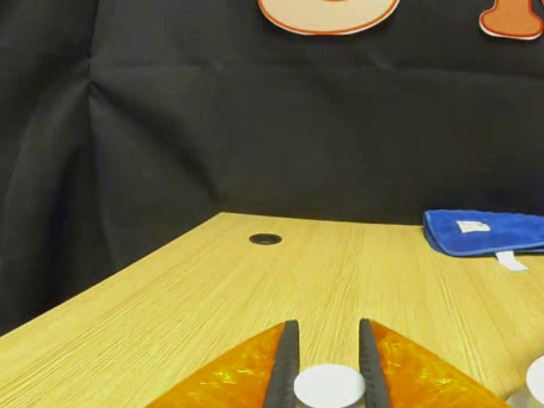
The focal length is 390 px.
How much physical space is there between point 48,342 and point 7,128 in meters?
0.406

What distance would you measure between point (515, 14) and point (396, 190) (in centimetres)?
45.2

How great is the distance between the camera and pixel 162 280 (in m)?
0.482

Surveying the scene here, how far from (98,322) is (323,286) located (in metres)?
0.285

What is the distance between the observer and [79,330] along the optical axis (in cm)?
33.5

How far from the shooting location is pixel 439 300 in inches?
17.18

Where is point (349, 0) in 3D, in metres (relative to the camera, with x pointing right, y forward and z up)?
(0.136, 0.611, 0.430)

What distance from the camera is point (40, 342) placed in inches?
11.85

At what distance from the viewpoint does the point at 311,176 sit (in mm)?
761

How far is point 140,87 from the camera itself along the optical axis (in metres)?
0.698

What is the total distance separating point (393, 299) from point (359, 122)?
393mm

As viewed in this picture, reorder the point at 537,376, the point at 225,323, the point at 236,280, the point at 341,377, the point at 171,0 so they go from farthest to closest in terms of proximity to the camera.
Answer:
the point at 171,0
the point at 236,280
the point at 225,323
the point at 537,376
the point at 341,377

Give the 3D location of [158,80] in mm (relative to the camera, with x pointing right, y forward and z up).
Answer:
(-234, 705, 270)

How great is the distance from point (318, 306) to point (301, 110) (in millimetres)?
443

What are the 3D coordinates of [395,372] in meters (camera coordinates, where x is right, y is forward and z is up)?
(0.036, 0.106, -0.061)

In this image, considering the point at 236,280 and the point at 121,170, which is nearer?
the point at 236,280

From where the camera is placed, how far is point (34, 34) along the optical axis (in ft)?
1.657

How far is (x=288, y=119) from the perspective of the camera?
0.732 m

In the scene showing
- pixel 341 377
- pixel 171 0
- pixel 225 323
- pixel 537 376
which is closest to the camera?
pixel 341 377

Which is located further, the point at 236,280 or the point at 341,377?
the point at 236,280

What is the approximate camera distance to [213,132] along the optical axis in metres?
0.766

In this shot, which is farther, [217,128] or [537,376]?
[217,128]

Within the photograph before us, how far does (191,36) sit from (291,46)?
20.6 cm
